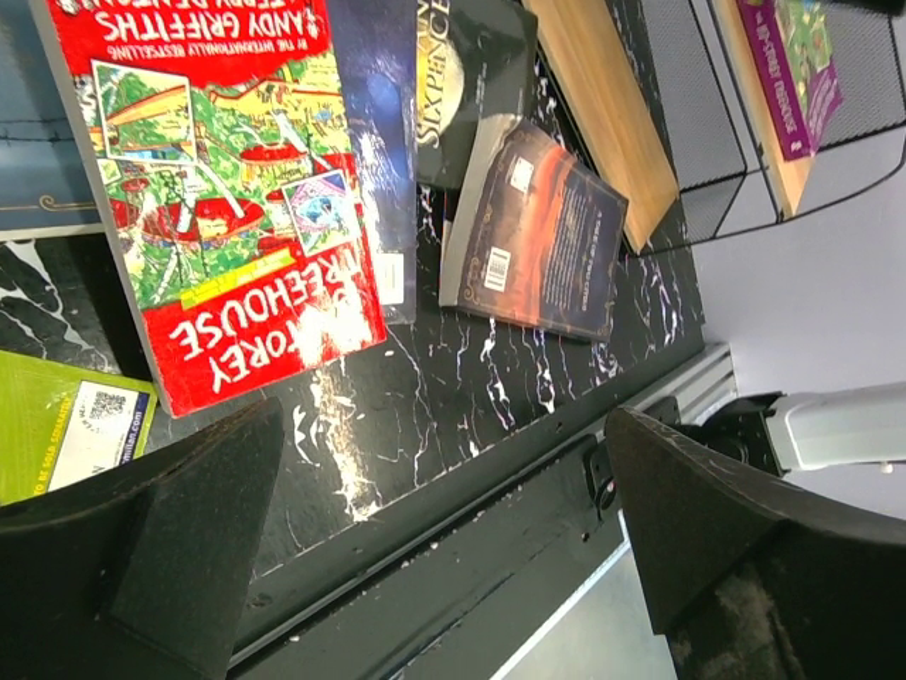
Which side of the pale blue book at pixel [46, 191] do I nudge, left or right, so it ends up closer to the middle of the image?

left

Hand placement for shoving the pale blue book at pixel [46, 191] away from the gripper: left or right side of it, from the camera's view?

right

